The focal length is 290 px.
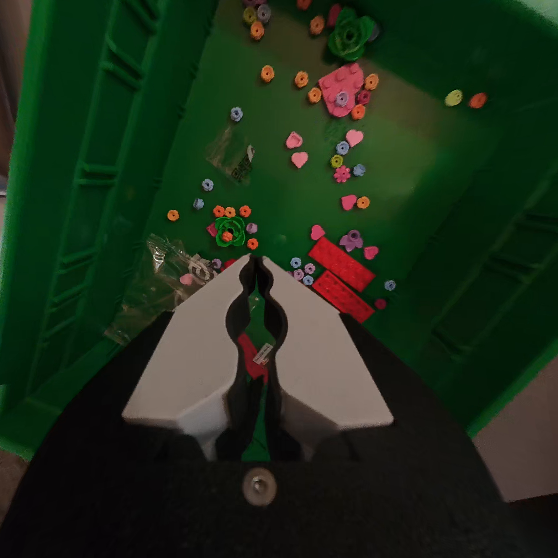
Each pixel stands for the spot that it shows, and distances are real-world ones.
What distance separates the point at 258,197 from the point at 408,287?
12.0 cm

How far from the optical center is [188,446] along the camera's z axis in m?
0.056

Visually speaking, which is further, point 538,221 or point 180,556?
point 538,221

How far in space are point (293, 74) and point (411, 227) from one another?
12.1 cm

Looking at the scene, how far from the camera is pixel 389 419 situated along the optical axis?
0.066m

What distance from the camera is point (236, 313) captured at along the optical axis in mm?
104

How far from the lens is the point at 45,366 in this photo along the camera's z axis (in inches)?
6.20

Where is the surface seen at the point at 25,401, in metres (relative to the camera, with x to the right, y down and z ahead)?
(-0.148, 0.072, 0.152)

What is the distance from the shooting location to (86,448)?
5.4 centimetres

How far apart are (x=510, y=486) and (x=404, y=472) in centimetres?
32.7

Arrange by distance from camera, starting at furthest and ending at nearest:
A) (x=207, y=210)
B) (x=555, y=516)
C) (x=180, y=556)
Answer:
(x=555, y=516) > (x=207, y=210) > (x=180, y=556)

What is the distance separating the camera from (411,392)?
0.072 metres

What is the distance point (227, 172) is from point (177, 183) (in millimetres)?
35

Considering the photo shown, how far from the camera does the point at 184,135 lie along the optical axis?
0.182 metres

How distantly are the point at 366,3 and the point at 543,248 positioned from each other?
15.1cm

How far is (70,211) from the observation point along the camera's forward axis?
12.4cm

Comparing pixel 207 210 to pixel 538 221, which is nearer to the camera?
pixel 538 221

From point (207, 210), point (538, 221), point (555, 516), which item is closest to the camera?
point (538, 221)

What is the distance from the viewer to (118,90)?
12.1 centimetres

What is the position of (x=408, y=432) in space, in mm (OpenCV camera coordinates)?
(27, 33, 63)

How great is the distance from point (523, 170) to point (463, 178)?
0.111 ft

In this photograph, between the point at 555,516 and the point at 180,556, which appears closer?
the point at 180,556

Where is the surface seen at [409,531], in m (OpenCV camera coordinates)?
(0.020, 0.039, 0.045)
